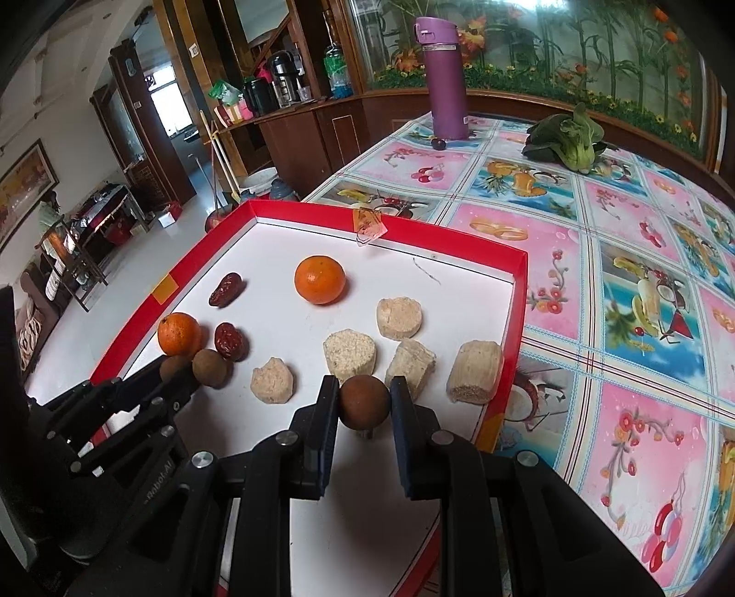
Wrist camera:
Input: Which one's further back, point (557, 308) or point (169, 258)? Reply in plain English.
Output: Point (169, 258) is more distant.
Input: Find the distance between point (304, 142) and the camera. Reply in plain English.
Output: Depth: 1.28 meters.
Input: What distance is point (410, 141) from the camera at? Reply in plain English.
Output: Looks like 0.39 meters.
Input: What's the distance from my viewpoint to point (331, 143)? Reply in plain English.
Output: Roughly 1.26 meters from the viewpoint.
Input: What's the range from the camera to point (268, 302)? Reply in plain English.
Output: It's roughly 0.20 meters from the lens.
